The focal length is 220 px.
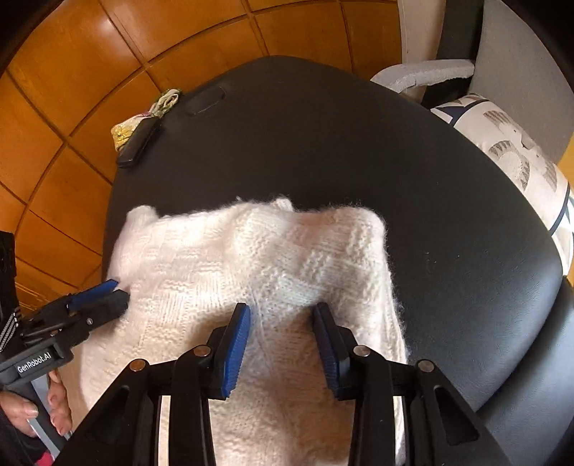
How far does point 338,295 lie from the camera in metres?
0.121

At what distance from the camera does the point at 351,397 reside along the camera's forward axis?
0.226ft

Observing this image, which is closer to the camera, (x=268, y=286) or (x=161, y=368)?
(x=161, y=368)

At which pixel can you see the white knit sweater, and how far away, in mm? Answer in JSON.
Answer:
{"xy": [251, 258], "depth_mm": 147}

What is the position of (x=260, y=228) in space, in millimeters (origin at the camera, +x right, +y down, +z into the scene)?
(-15, -15, 154)

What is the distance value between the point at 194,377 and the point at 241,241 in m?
0.103

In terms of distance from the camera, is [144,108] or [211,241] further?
[144,108]

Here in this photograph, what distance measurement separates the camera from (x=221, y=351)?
8.1 centimetres

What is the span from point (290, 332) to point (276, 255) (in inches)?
1.97

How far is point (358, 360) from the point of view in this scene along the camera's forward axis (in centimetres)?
7.6

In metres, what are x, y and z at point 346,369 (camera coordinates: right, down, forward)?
(0.025, 0.047, 0.075)

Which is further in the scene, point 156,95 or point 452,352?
point 156,95

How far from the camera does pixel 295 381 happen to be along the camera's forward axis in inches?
4.11

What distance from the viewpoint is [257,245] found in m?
0.150

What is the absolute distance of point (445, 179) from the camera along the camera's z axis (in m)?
0.171

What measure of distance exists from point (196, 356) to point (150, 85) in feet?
2.132

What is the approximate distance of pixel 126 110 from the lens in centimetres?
39.6

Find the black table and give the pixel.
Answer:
[413, 186]

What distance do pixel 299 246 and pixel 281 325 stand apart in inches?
2.01
